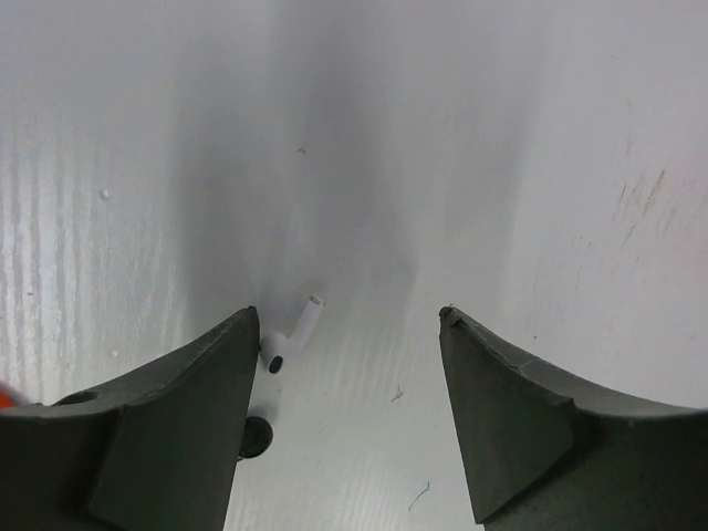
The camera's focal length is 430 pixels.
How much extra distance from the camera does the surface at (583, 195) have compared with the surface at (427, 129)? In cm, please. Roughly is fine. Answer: ~3 centimeters
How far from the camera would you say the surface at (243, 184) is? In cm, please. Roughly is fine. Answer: ~14 centimeters
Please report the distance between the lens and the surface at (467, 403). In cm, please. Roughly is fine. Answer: ~11 centimeters
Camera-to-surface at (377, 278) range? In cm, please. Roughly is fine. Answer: ~16 centimeters
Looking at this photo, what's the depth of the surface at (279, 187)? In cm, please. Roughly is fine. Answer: ~14 centimeters
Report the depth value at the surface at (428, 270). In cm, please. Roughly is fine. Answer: ~17 centimeters
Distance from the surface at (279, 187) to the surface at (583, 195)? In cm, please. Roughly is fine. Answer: ~13 centimeters
